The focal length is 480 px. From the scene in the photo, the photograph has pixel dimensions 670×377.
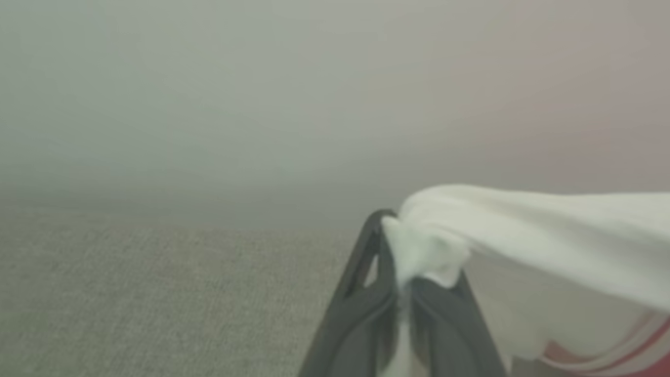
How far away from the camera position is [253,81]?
403 mm

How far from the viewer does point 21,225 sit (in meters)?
0.28

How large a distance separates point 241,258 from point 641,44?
32.4 centimetres

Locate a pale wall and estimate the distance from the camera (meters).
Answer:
(287, 1), 0.361 meters

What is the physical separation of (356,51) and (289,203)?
0.16 meters

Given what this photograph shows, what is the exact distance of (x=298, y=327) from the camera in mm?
230

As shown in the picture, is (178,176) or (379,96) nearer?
(379,96)

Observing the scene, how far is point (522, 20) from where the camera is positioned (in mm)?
337

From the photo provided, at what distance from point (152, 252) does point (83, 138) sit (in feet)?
0.71

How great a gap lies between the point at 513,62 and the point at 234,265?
25.2 cm

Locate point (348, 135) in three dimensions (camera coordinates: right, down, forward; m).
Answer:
(0.012, -0.046, 0.418)

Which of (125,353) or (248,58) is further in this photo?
(248,58)

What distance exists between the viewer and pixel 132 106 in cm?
43.5

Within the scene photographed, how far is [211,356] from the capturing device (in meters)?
0.21

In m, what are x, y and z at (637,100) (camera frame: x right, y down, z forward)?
(0.245, -0.073, 0.355)

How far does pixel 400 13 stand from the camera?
351 mm

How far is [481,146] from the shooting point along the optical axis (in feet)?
1.32

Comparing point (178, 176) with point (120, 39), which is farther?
point (178, 176)
